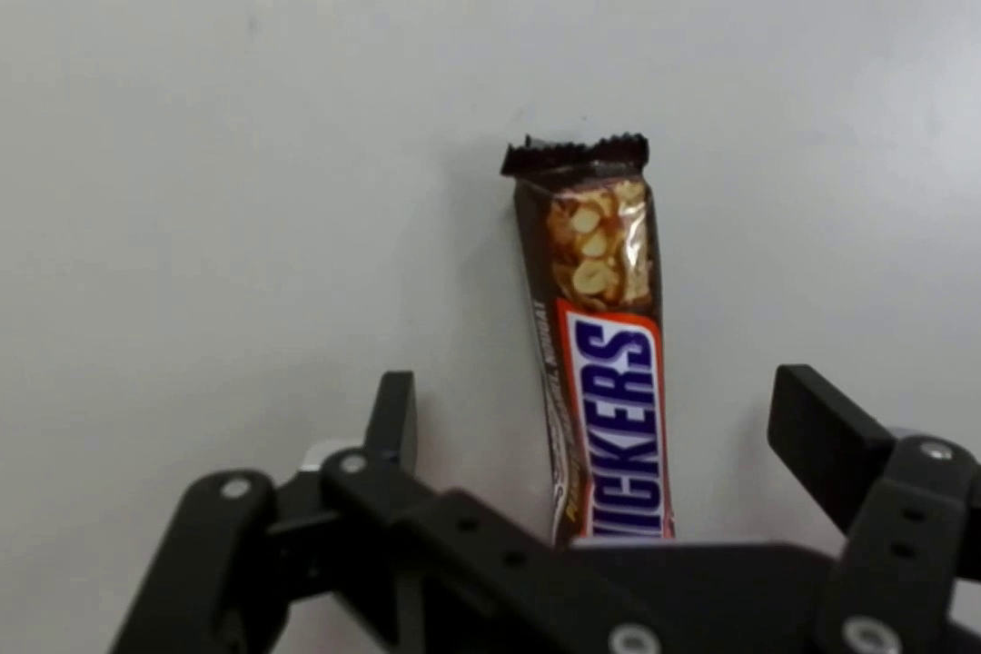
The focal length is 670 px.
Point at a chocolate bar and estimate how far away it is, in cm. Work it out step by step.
Pixel: (585, 214)
Edges: (537, 343), (660, 330)
Apparent size = sqrt((660 - 537)**2 + (343 - 330)**2) = 124 px
Real size ~ 2.9 cm
Distance = focal length * real size / apparent size = 670 * 2.9 / 124 = 15.7 cm
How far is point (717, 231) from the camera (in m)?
0.172
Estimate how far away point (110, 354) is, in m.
0.166
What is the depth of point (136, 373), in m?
0.168
